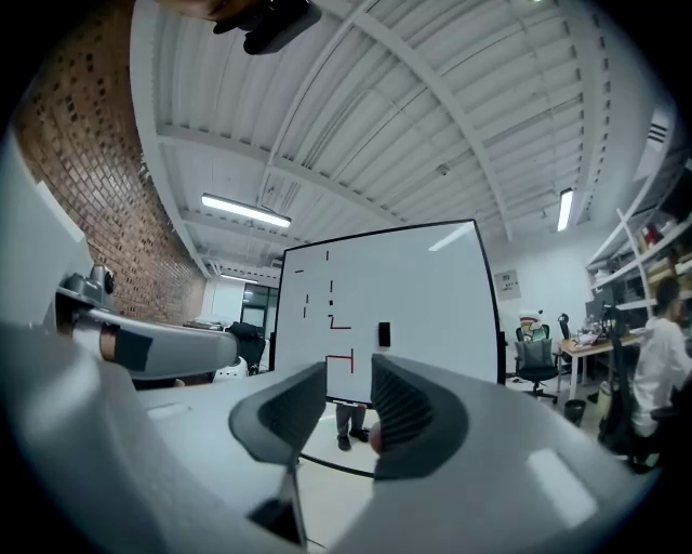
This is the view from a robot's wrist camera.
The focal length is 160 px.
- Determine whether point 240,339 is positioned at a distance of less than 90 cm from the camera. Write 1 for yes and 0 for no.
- 0
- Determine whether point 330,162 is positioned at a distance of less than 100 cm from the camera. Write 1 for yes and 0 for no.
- 0
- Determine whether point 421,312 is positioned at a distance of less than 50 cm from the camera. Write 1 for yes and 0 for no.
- 0
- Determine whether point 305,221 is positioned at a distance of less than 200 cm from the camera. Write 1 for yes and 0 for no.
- 0
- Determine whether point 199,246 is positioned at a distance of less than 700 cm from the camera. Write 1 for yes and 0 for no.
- 1
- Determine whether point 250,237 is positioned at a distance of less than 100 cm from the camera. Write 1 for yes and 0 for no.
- 0
